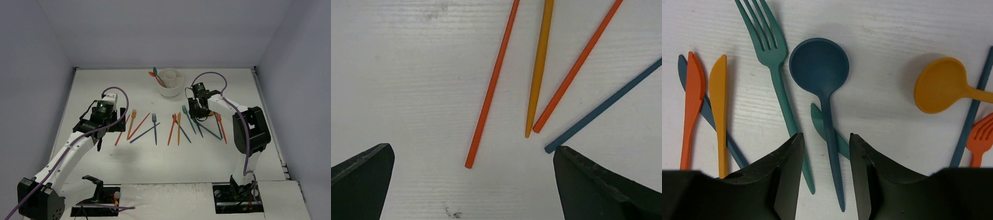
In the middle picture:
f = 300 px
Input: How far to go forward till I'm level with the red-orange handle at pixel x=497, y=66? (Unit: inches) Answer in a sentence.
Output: The forward offset of the red-orange handle at pixel x=497, y=66 from the gripper's fingertips along the tool axis is 4.8 in.
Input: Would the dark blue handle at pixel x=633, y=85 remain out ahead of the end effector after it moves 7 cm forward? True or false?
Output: True
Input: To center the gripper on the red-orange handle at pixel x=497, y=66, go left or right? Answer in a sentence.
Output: In the photo, the red-orange handle at pixel x=497, y=66 is found to the right of the gripper.
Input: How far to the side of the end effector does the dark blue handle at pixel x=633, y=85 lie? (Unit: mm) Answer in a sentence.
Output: For the fingers to line up with the dark blue handle at pixel x=633, y=85, the hand should shift 139 mm right.
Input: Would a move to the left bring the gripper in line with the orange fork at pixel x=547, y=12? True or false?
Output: False
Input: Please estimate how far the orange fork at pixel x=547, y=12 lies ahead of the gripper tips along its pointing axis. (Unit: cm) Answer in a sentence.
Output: The fingertips would come level with the orange fork at pixel x=547, y=12 after a forward move of 15.3 cm.
